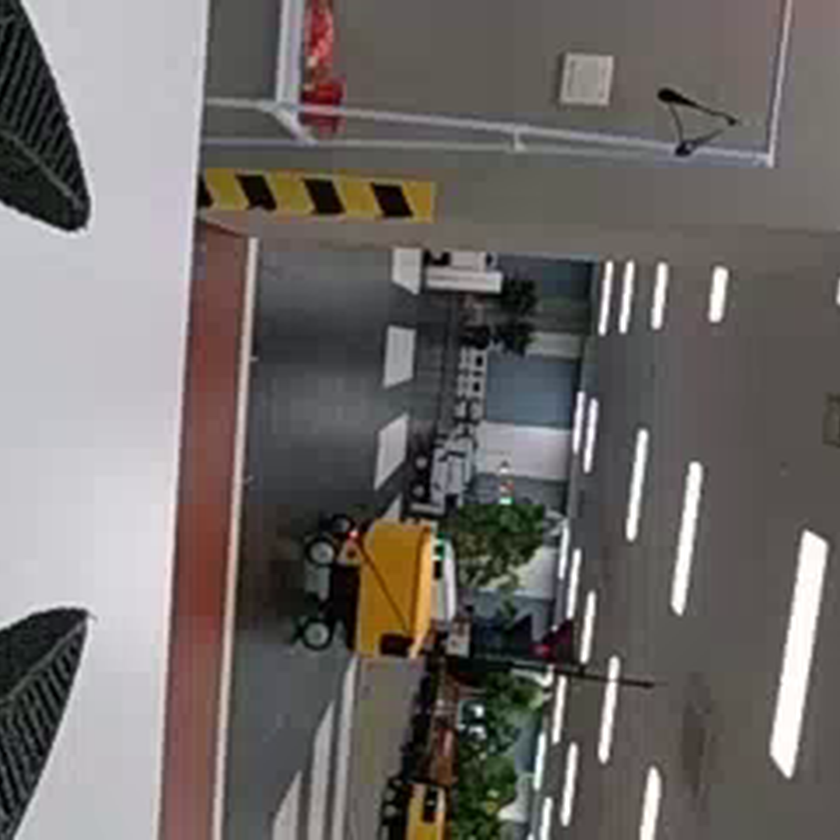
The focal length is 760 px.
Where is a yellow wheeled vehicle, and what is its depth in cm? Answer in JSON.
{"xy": [376, 558], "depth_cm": 440.0}
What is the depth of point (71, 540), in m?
0.404
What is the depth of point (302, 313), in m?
4.040
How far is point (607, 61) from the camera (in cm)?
190.2
